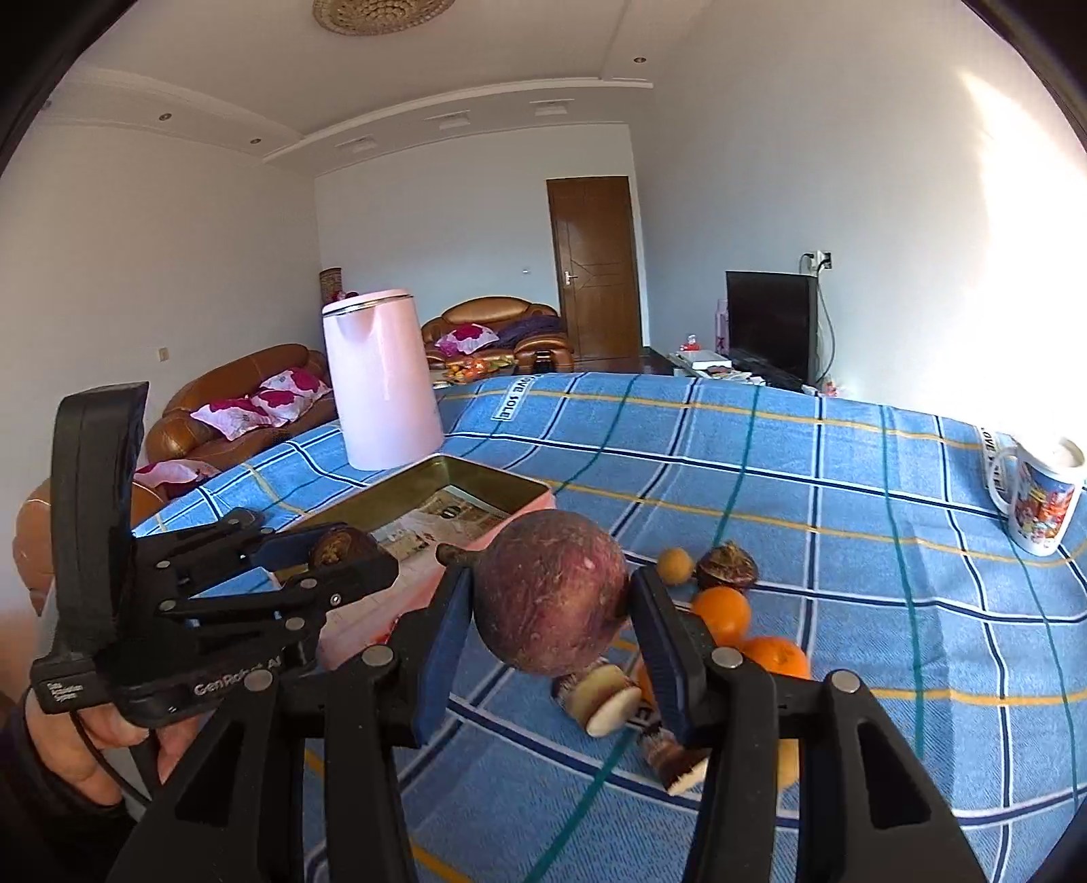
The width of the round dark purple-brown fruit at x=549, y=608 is 1.6 inches.
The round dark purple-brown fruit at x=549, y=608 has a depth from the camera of 3.9 inches.
